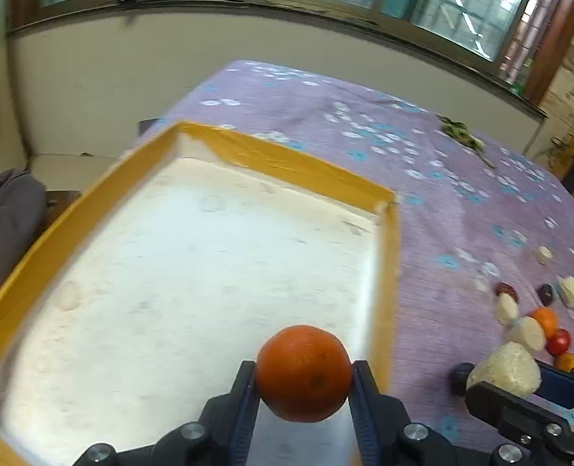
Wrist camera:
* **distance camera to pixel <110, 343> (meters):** 0.173
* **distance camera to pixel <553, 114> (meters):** 1.081
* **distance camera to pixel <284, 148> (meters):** 0.300
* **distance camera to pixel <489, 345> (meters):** 0.233
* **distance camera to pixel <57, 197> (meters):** 0.632
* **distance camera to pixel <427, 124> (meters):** 0.596
